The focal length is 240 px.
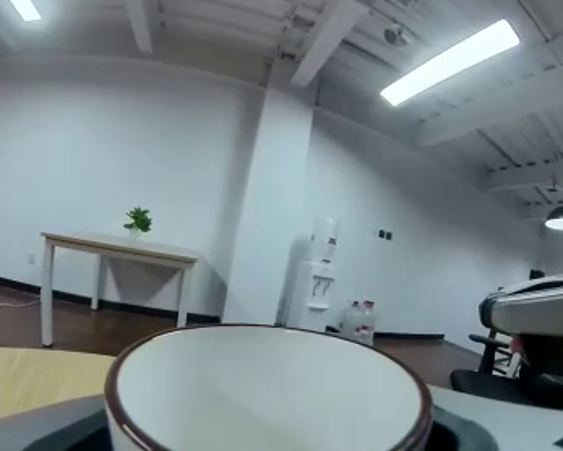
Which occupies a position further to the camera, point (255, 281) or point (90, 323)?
point (255, 281)

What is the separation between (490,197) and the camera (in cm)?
378.3

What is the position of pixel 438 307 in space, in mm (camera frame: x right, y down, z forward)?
(2466, 1202, 3340)

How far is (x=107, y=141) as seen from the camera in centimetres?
203.5

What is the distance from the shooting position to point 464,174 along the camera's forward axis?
3.52 m

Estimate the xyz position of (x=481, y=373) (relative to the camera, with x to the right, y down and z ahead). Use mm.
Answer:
(1182, 812, 1052)

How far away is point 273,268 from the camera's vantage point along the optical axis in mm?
2395

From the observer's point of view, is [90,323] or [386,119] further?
[386,119]

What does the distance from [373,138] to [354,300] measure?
6.540ft

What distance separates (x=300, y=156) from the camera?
2.48 meters

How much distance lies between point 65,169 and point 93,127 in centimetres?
49.0

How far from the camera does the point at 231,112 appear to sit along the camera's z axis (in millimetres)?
2424

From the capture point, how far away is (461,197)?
349.4 cm

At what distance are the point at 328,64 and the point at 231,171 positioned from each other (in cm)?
154.2

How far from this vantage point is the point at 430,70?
4.953 ft

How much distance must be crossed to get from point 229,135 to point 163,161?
70.5 centimetres

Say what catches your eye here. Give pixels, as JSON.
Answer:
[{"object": "white cup", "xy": [266, 450]}]

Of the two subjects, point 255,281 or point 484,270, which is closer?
point 255,281
